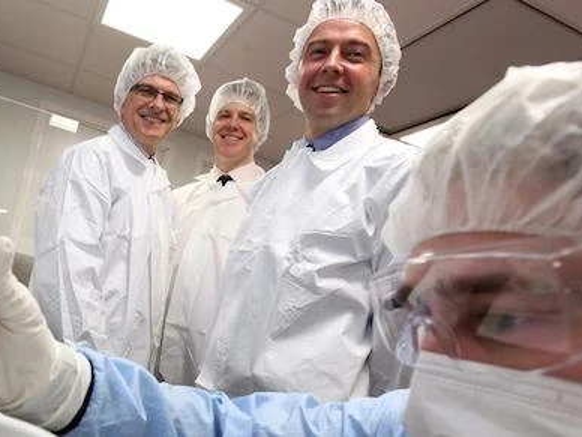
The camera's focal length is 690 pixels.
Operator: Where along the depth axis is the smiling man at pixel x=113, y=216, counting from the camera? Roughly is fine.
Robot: 1.8 meters
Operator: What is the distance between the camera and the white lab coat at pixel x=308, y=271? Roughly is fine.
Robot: 1.4 meters
